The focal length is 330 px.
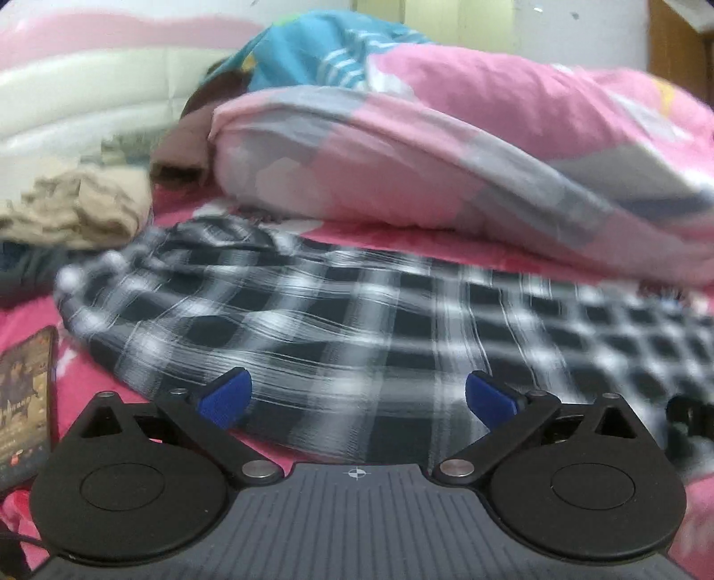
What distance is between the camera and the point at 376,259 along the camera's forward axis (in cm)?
31.1

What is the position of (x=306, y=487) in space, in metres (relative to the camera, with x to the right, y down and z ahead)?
(-0.010, 0.037, 0.057)

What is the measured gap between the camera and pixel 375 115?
0.340 m

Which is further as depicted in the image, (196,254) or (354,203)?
(354,203)

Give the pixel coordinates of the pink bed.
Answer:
(402, 243)

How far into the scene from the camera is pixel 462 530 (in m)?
0.044

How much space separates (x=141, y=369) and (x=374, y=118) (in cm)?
33.1

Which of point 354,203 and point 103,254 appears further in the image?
point 354,203

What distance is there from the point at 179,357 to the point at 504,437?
0.181 meters

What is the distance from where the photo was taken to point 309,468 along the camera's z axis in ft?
0.207

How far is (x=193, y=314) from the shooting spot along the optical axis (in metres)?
0.216

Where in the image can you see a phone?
(27, 402)

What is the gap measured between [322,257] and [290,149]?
6.73 inches

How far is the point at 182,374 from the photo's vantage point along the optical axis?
17.3 cm

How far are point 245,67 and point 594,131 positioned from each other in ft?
1.946

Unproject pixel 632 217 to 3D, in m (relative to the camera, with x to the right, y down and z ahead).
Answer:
(0.312, -0.088, 0.279)

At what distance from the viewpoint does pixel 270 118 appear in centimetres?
38.4

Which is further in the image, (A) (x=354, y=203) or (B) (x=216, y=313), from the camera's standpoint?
(A) (x=354, y=203)

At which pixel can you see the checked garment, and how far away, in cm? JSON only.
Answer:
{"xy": [357, 321], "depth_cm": 23.3}

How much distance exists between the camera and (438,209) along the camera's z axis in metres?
0.373
